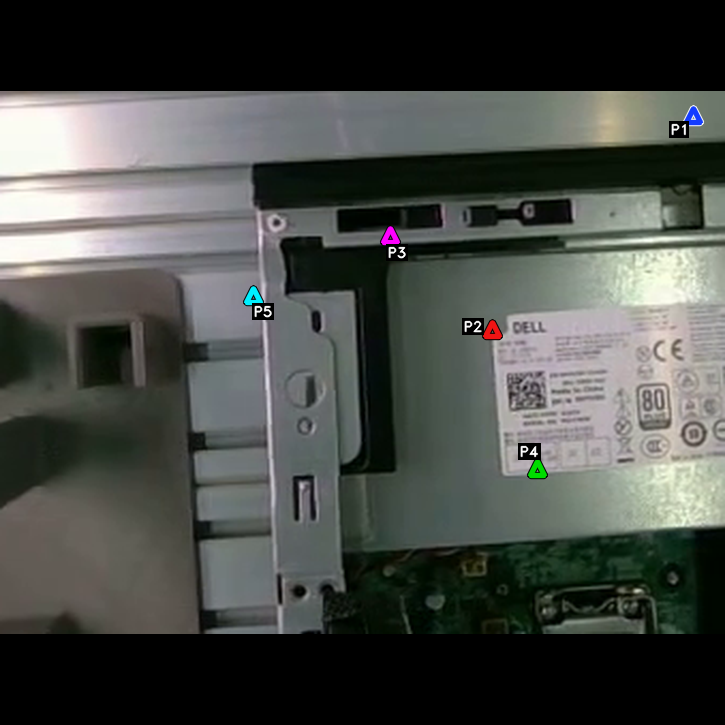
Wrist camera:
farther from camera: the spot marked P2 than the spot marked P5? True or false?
false

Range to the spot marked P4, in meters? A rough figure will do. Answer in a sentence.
In this image, the depth of the spot marked P4 is roughly 0.23 metres.

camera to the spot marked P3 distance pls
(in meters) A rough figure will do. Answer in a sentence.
In camera coordinates, the spot marked P3 has a depth of 0.21 metres.

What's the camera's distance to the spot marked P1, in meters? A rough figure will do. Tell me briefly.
The spot marked P1 sits 0.39 metres from the camera.

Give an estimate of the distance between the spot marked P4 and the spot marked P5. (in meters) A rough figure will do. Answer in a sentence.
The segment joining the spot marked P4 and the spot marked P5 has a length of 0.19 metres.

